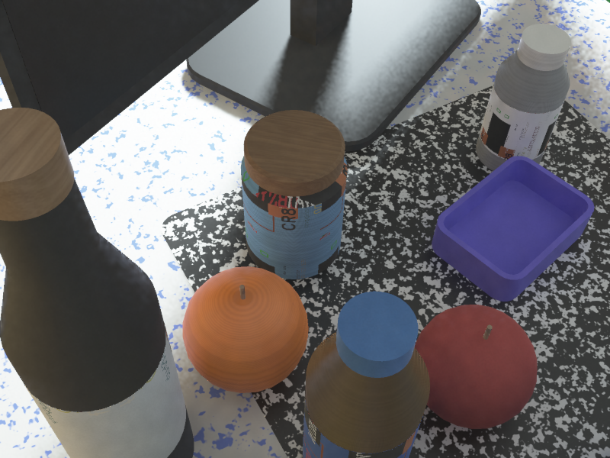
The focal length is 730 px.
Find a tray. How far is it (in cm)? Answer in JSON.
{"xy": [511, 227], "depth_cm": 48.7}
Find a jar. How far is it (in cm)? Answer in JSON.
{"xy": [293, 192], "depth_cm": 39.4}
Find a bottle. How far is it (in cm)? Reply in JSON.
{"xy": [80, 310], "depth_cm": 25.0}
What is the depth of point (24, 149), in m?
0.209
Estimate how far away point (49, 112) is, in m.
0.355
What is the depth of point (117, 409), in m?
0.289
